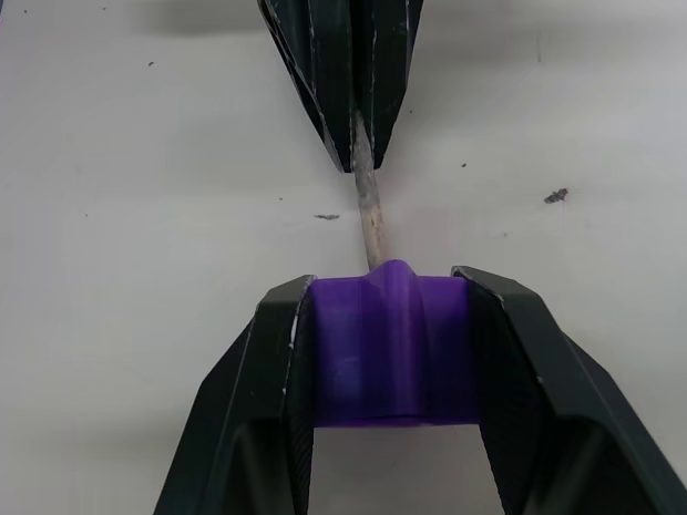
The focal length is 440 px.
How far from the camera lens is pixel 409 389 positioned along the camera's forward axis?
0.07 m

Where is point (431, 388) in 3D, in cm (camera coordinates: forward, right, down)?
(7.8, 1.6, 2.4)

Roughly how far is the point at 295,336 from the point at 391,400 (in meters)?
0.02

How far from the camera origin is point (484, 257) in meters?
0.10

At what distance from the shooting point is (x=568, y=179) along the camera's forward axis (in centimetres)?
11.3

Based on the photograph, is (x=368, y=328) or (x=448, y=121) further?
(x=448, y=121)

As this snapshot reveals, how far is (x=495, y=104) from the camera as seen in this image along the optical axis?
0.12 m

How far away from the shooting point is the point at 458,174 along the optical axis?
4.40 inches

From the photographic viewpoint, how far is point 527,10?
130 mm

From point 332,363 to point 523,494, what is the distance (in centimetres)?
3.6

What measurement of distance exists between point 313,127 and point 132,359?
72 millimetres

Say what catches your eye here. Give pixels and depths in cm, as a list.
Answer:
- purple block [388, 347]: 7.7 cm

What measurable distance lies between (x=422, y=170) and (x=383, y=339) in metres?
0.05

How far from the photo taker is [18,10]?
137mm

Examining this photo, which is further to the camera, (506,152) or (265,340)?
(506,152)

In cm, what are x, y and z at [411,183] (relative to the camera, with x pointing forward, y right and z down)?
(11.0, 1.7, -1.9)

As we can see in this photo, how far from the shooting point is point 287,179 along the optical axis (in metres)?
0.11

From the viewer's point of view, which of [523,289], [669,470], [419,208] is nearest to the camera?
[669,470]
